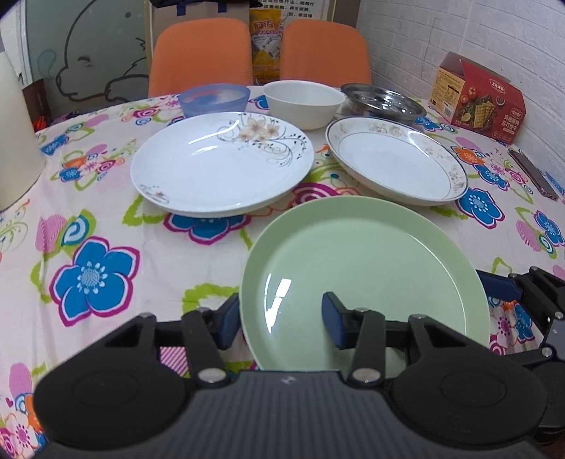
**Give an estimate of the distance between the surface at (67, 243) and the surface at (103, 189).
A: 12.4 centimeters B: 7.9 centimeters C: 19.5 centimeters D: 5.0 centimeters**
B: 7.9 centimeters

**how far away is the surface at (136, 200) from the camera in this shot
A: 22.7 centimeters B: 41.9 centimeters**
A: 22.7 centimeters

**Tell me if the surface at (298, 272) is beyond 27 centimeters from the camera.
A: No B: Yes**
A: No

